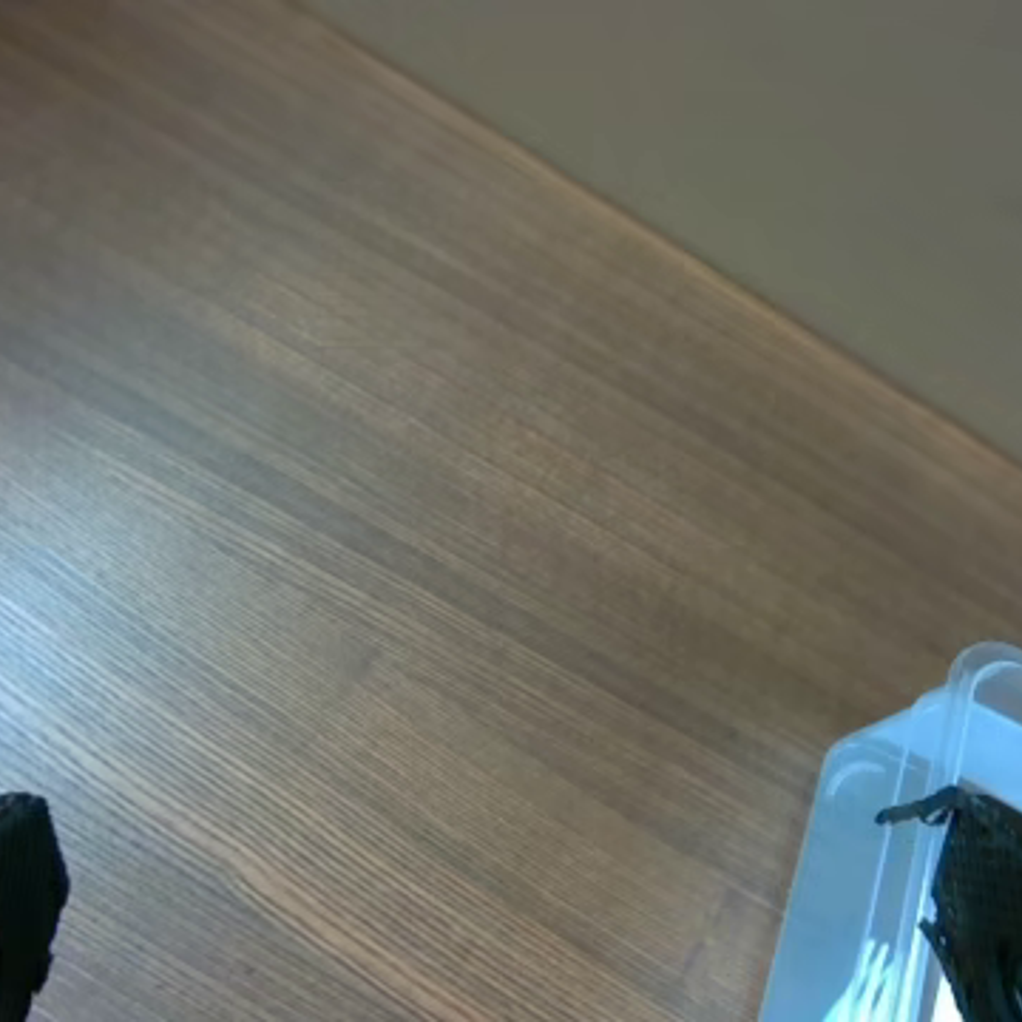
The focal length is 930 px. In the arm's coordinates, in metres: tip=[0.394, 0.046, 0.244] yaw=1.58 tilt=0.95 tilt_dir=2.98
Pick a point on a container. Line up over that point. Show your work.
Container: at (1017, 733)
Going straight down, the gripper lands at: (320, 938)
Error right in the picture ≈ 0.247 m
Error up in the picture ≈ 0.072 m
Picture right, in the arm's axes = (cos(yaw), sin(yaw)) = (cos(1.58), sin(1.58)) = (-0.009, 1.000)
Picture up, in the arm's axes = (-sin(yaw), cos(yaw)) = (-1.000, -0.009)
Move = error right × picture right + error up × picture up = 0.247 × (-0.009, 1.000) + 0.072 × (-1.000, -0.009) = (-0.074, 0.246) m
Goal = tip + move = (0.394, 0.046) + (-0.074, 0.246) = (0.320, 0.292) m
Length of the move = √((-0.074)² + 0.246²) = 0.257 m
Lined up before the move (within 0.02 m)? 0.257 ≥ 0.02, so no
